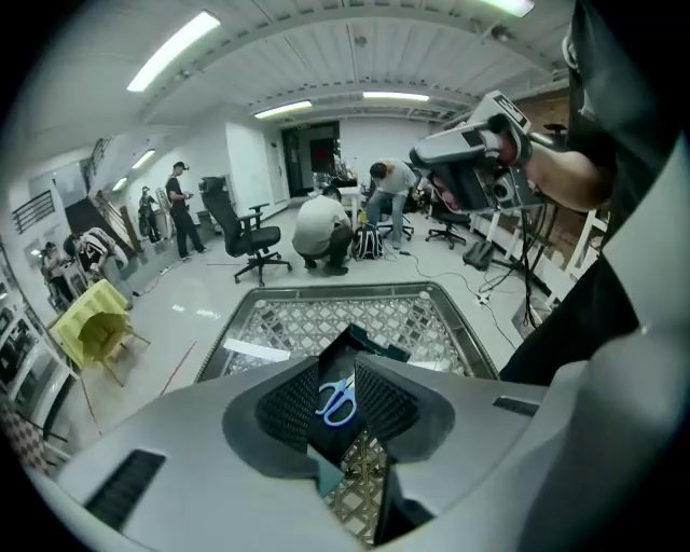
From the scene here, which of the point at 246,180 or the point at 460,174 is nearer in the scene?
the point at 460,174

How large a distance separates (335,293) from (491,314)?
145.9 centimetres

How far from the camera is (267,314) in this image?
16.38 inches

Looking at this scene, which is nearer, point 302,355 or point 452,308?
point 302,355

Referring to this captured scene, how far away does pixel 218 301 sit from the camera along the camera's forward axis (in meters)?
1.405

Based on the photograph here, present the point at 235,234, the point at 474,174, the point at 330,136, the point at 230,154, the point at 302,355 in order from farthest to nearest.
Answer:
the point at 330,136
the point at 230,154
the point at 235,234
the point at 302,355
the point at 474,174

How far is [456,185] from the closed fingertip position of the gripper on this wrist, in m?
0.233

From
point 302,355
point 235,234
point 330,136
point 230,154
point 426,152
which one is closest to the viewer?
point 426,152

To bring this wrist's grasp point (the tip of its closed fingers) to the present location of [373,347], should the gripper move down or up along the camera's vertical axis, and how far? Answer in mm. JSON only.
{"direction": "down", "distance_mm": 85}

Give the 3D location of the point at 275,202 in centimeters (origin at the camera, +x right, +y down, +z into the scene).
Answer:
(-189.9, -213.3, 424.0)

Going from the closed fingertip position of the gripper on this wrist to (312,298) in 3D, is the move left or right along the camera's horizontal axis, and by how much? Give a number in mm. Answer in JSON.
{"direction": "left", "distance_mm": 93}

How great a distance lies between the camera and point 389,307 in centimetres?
41.7

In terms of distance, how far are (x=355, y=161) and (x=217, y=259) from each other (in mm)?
4387

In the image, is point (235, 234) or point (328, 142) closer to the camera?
point (235, 234)

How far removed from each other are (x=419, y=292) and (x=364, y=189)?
4792 mm

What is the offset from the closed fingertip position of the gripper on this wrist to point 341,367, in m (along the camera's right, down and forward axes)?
(-0.009, 0.119, 0.174)

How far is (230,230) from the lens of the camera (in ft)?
4.223

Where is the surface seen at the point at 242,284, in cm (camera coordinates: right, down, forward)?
(-110.1, 8.6, 163.3)

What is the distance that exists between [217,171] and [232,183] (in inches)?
17.93

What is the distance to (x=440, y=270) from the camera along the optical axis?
1.673 meters

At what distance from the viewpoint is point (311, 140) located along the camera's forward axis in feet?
13.876

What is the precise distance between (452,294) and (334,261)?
1180mm

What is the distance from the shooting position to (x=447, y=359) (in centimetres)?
28.0

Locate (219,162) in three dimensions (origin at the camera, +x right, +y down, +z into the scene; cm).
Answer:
(-244.0, -228.3, 238.2)

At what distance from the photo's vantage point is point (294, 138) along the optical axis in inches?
166.64

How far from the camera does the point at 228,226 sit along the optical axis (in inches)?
49.85

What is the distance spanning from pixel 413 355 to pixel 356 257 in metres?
1.653
